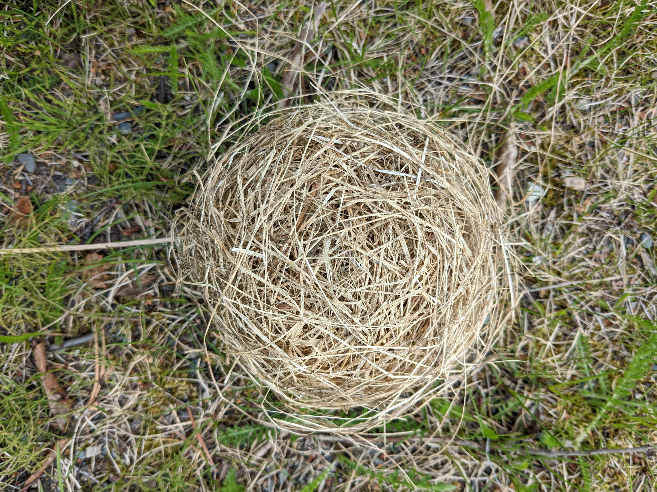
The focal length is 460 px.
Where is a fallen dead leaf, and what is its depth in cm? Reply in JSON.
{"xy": [52, 387], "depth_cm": 15.1}
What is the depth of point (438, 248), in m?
0.124
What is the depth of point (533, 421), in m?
0.161
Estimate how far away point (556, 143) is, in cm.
16.3
